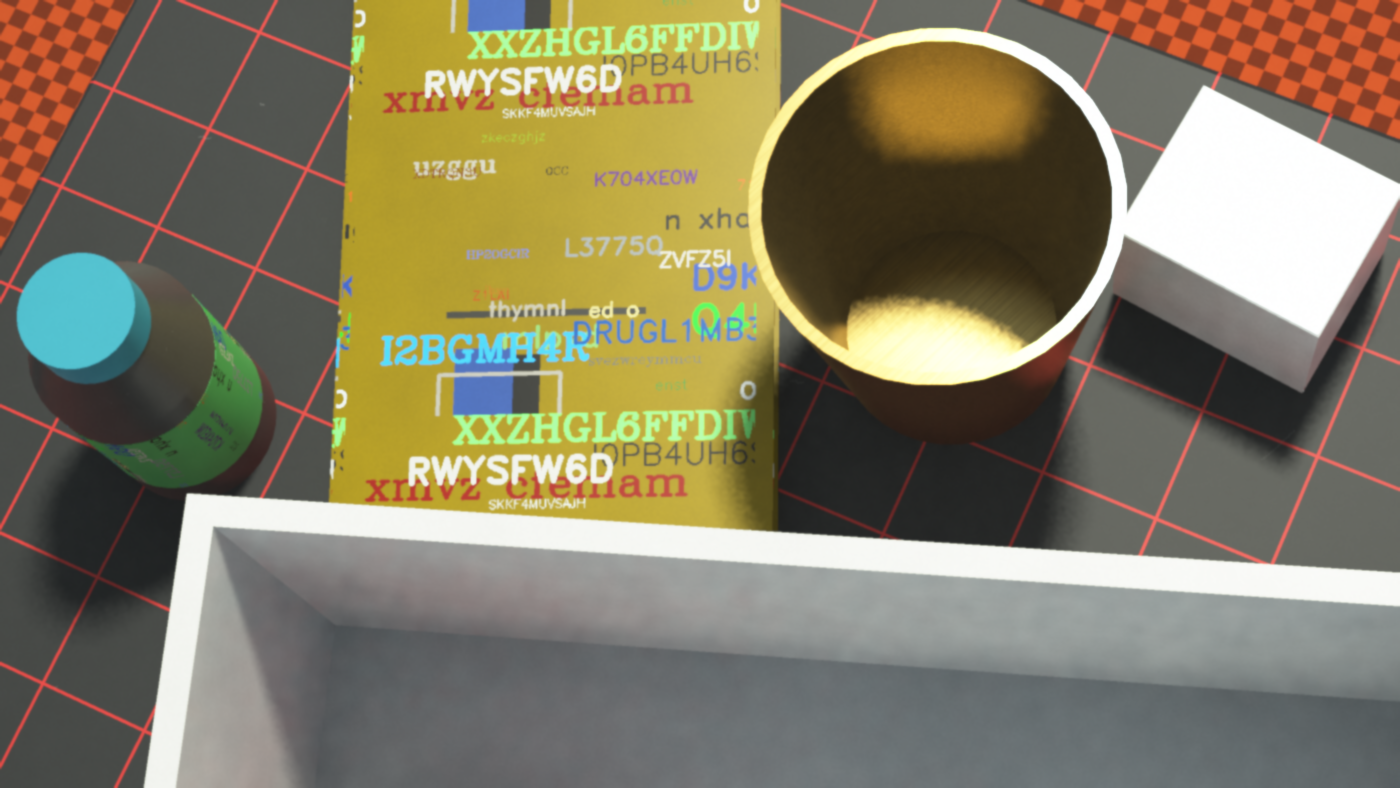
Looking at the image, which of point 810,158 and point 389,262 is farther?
point 389,262

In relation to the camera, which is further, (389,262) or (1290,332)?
(389,262)

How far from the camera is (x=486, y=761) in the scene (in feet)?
2.483

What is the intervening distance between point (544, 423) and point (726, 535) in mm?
134

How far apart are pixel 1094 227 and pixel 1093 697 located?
127mm

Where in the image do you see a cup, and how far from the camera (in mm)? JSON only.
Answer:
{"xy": [939, 226], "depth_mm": 778}

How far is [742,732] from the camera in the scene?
0.751 meters

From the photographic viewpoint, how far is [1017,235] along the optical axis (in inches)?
30.24

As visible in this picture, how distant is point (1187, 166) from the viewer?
2.387 feet

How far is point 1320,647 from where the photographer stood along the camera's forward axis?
0.675 m

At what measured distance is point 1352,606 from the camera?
0.628 meters

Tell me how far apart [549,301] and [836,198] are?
0.091 meters

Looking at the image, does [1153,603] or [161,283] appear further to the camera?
[161,283]

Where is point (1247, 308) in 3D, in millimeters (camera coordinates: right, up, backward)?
(139, 22, -722)

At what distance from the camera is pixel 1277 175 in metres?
0.724

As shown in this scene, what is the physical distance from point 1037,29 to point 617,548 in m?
0.233

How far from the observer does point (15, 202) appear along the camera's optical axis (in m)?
1.731

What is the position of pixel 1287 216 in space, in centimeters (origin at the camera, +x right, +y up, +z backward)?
(14.9, 4.5, -72.1)
